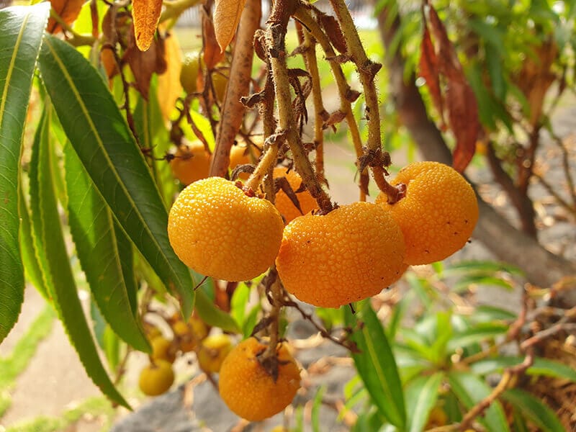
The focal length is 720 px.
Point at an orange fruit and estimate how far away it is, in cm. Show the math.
Pixel: (340, 254)
Edges: (279, 271), (402, 238)
Size in pixels = sqrt((402 - 279)^2 + (271 - 238)^2) = 127 px
Physical size ≈ 2.5 cm
Distance from the camera = focal length * physical size / size in pixels = 720 * 2.5 / 127 = 14.2 cm
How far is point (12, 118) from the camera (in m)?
0.151
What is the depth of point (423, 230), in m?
0.152
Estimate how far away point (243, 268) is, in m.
0.138
